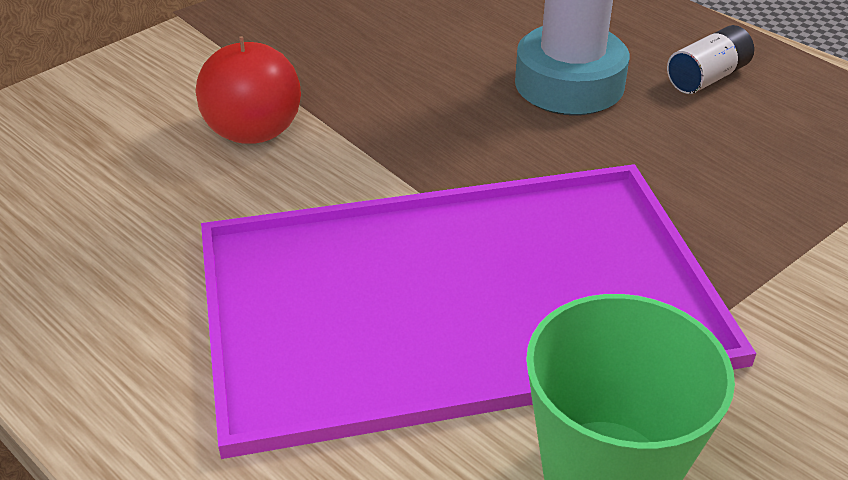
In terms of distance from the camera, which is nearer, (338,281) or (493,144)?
(338,281)

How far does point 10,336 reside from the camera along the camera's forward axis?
541 millimetres

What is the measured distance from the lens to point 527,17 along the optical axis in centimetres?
81.7

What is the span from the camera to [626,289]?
56.5cm

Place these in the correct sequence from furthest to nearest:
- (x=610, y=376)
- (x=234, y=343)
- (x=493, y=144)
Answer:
(x=493, y=144) > (x=234, y=343) > (x=610, y=376)

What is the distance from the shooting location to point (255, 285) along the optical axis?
0.568m

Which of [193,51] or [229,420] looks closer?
[229,420]

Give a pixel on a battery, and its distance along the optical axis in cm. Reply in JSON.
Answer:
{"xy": [710, 59], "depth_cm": 71.1}

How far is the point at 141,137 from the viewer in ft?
2.250

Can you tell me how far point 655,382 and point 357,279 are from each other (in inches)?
7.35

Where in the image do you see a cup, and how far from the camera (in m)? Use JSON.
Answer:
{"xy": [625, 389], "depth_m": 0.479}

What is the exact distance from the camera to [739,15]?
2776mm

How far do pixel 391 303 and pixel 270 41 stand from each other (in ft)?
1.047

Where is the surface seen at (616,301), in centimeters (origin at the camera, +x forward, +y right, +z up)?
(45.5, 8.9, -2.8)

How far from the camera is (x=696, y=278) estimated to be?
56.4 centimetres

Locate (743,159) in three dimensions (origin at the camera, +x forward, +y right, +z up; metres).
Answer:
(0.666, 0.217, 0.055)

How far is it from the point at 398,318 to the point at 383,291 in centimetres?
2.3

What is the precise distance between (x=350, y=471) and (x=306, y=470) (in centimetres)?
2.1

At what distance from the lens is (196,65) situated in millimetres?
759
